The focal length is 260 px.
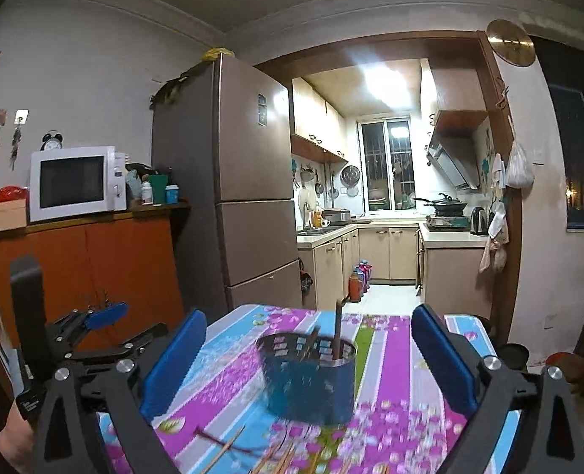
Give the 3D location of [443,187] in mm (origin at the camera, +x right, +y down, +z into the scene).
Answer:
(1964, -659, 2919)

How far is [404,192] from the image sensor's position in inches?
133.59

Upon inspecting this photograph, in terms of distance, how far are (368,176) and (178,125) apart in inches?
116.74

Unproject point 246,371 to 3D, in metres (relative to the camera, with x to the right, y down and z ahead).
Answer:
(-0.101, 0.291, 0.503)

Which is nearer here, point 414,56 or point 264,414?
point 264,414

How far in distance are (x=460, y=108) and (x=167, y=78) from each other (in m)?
1.92

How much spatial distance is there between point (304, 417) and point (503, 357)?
136.7 centimetres

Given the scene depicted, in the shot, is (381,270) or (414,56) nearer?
(414,56)

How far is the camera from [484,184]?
1607 mm

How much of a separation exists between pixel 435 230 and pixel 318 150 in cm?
150.5

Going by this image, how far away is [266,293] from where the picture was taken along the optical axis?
4.045 ft

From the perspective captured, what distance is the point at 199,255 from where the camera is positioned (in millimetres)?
1119

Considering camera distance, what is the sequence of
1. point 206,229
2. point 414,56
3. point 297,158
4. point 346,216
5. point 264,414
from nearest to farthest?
point 264,414
point 206,229
point 414,56
point 297,158
point 346,216

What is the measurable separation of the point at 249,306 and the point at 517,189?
57.35 inches

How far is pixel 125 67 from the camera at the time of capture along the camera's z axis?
3.331ft

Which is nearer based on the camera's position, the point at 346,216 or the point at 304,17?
the point at 304,17

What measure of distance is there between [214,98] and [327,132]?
1988 millimetres

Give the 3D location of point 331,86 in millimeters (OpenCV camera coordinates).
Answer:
(400, -1604, 2401)

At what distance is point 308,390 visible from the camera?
1.064 feet

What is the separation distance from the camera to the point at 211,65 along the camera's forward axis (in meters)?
0.97

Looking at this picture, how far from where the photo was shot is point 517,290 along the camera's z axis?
1026 millimetres

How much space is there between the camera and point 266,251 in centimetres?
124.6

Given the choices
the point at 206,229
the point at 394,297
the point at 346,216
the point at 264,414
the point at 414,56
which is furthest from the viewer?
the point at 346,216
